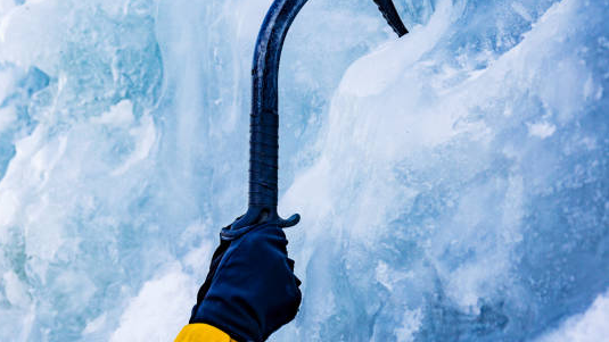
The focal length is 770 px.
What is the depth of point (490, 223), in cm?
85.6
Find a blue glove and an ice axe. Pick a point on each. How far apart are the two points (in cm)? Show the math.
Blue glove: at (249, 285), depth ≈ 77.6 cm
Ice axe: at (269, 66), depth ≈ 91.8 cm
Gap across the image ≈ 23.3 cm
Depth gap = 91.8 - 77.6 = 14.2 cm
Distance = √(gap across the image² + depth gap²) = √(23.3² + 14.2²) = 27.3 cm
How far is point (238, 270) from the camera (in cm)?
78.7
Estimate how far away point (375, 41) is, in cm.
113.9
